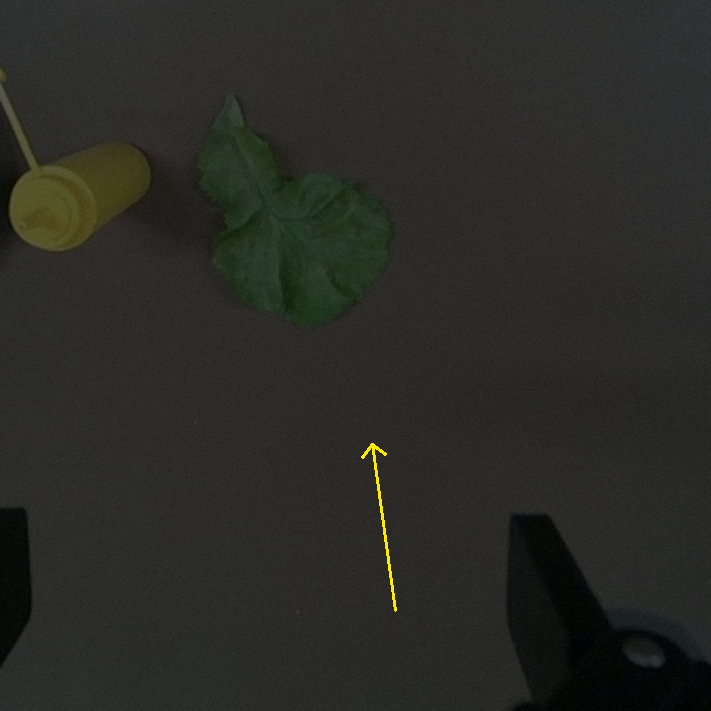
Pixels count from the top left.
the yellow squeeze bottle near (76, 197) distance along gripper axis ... 11.0 in
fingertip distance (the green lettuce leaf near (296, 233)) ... 16.3 in
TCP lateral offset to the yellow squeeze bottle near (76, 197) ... left 4.8 in
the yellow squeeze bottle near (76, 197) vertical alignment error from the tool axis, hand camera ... up 1.9 in
